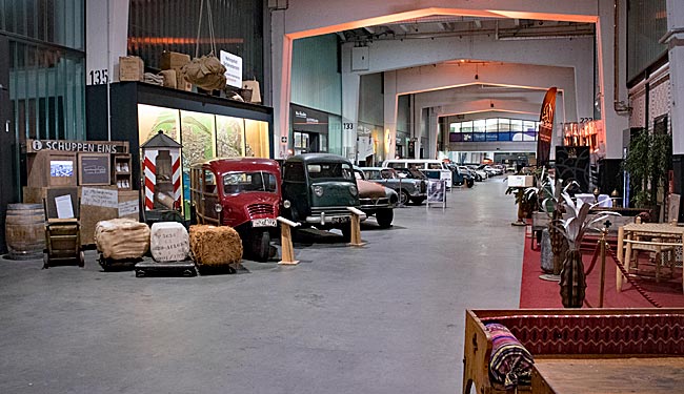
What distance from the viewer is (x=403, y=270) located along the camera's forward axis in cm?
801

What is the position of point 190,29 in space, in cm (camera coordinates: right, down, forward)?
(-339, -375, 1395)

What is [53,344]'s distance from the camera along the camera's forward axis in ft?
15.5

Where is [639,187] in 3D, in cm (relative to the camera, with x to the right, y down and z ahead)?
(547, -17, 1145)

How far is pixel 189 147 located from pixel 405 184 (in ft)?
23.8

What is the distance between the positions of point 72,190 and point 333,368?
669 centimetres

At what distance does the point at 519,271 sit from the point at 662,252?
166 cm

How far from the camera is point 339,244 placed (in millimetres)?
10570

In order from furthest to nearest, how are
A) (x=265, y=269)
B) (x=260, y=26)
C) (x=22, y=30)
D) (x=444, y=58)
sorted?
(x=444, y=58), (x=260, y=26), (x=22, y=30), (x=265, y=269)

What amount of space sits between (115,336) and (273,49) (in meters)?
13.3

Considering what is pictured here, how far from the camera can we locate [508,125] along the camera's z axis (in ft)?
171

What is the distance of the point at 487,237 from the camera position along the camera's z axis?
37.2ft

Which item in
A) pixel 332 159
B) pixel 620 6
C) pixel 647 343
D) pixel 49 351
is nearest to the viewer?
pixel 647 343

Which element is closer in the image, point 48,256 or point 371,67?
point 48,256

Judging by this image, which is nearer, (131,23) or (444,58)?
(131,23)

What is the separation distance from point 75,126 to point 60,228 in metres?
3.27

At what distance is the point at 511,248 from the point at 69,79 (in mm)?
7940

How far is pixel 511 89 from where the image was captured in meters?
35.0

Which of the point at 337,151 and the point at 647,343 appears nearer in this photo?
the point at 647,343

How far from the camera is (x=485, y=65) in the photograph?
2753 cm

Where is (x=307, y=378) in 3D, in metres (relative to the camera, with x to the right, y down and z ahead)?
(-0.22, 1.16, 3.96)

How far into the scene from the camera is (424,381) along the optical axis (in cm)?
392

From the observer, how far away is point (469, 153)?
2482 inches
